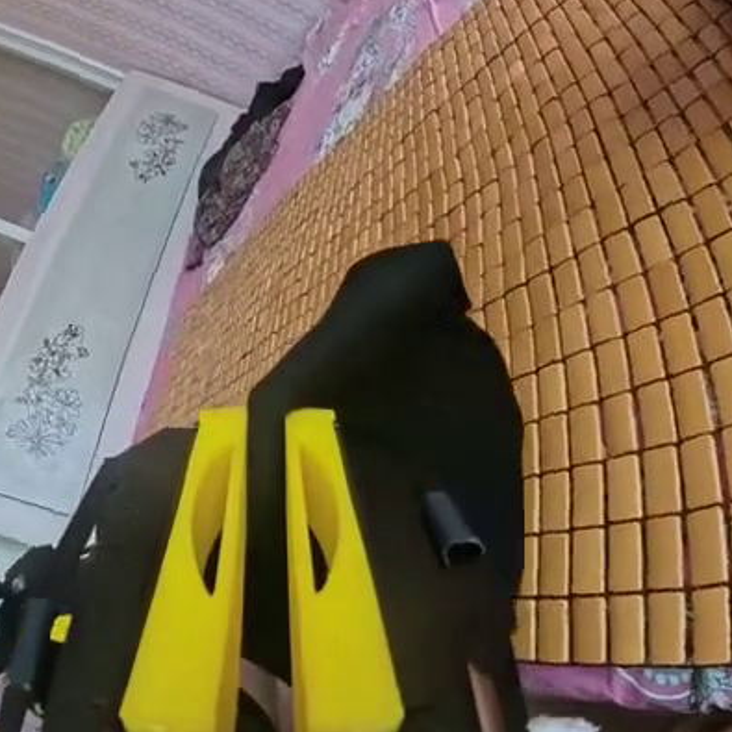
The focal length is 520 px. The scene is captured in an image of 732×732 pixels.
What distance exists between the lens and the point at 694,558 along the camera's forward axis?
0.281 metres

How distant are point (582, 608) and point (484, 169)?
51.1cm

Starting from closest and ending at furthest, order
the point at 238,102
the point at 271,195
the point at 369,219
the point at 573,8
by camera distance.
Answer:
the point at 573,8 → the point at 369,219 → the point at 271,195 → the point at 238,102

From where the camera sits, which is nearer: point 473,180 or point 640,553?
point 640,553

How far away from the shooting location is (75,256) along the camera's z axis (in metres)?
1.785

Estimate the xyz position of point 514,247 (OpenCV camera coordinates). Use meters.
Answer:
(0.155, -0.122, 0.531)

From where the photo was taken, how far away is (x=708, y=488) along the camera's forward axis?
29.2 cm

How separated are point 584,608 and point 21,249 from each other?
231.6cm

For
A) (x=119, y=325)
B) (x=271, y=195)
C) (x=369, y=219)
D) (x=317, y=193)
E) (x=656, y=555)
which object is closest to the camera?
(x=656, y=555)

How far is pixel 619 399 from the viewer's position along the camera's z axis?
1.219 feet

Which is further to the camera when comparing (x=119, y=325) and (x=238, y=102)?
(x=238, y=102)

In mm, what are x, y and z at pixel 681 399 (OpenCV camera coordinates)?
(220, 19, 332)

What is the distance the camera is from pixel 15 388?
1.496 meters

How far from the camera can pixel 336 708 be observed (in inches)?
2.26

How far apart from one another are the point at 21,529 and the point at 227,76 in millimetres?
2253

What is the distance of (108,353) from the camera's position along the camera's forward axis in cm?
172.8

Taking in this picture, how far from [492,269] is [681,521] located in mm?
329

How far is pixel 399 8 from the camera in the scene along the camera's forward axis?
1.152 m

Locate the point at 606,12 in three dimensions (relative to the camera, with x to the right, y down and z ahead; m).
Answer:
(0.308, -0.424, 0.527)

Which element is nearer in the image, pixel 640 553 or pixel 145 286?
pixel 640 553

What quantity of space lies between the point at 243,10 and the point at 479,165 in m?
2.046

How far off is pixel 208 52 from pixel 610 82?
233.4 centimetres

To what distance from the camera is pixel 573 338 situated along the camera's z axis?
0.427 metres
